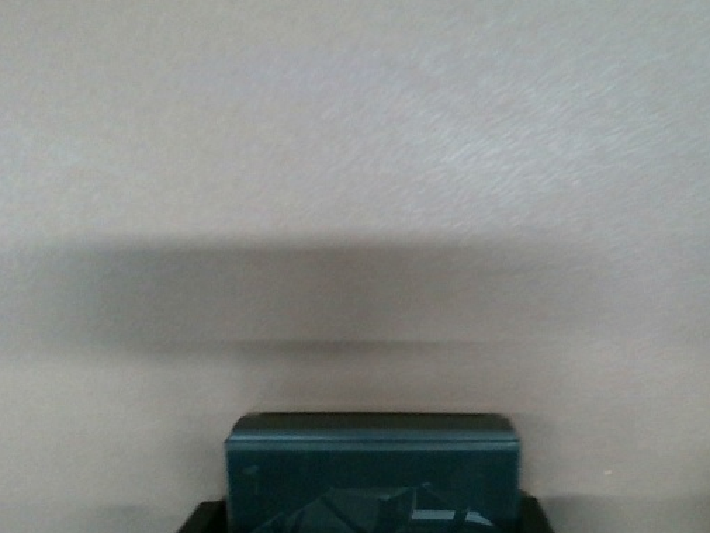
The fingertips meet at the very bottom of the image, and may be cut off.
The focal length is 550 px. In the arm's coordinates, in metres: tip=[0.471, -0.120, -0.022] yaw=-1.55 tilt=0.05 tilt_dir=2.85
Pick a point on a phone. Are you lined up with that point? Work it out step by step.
Phone: at (371, 526)
Where the gripper would land: (369, 515)
Error right in the image ≈ 0.003 m
Error up in the image ≈ 0.014 m (measured parallel to the ground, though from here the point appears below the landing spot)
Image right, in the arm's axes = (cos(yaw), sin(yaw)) = (cos(-1.55), sin(-1.55)) = (0.021, -1.000)
Image up, in the arm's axes = (-sin(yaw), cos(yaw)) = (1.000, 0.021)
Move = error right * image right + error up * image up = 0.003 * (0.021, -1.000) + 0.014 * (1.000, 0.021) = (0.014, -0.003) m
Goal = tip + move = (0.471, -0.120) + (0.014, -0.003) = (0.485, -0.123) m
Length of the move = sqrt(0.014^2 + (-0.003)^2) = 0.014 m
Lined up (within 0.02 m)? 0.014 < 0.02, so yes
